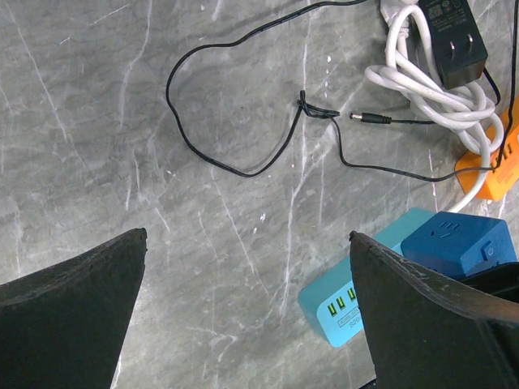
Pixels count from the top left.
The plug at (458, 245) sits 206 millimeters from the gripper's fingertips.
